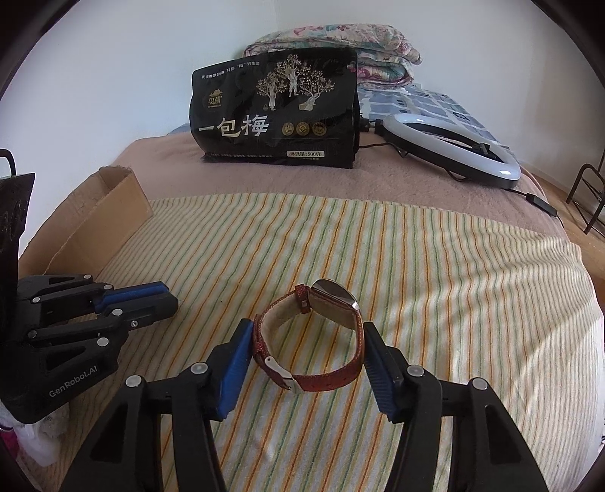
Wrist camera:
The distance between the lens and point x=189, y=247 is 190 mm.
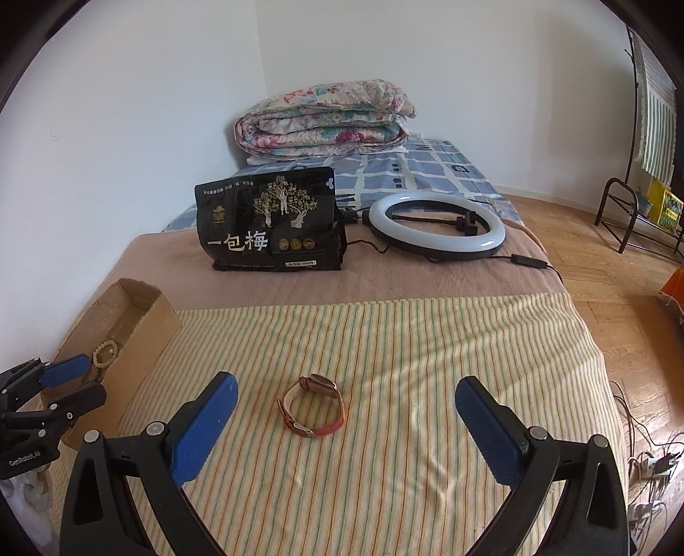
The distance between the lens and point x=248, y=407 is 235 mm.
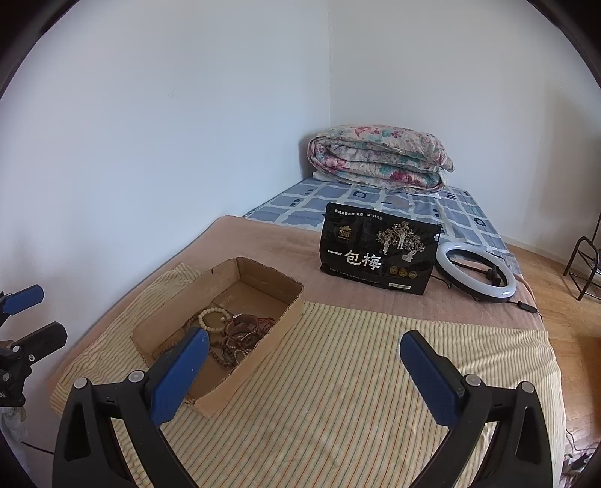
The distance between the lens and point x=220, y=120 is 587 mm.
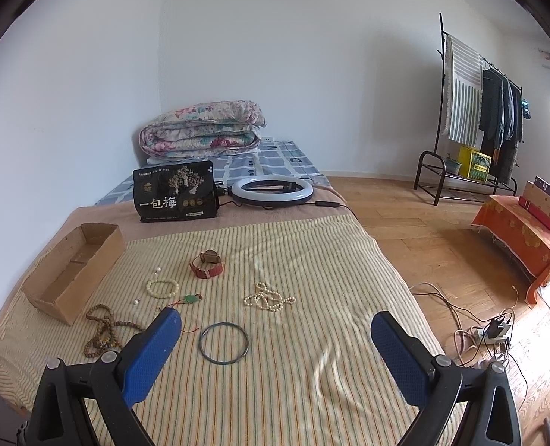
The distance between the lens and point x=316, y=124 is 1672 mm.
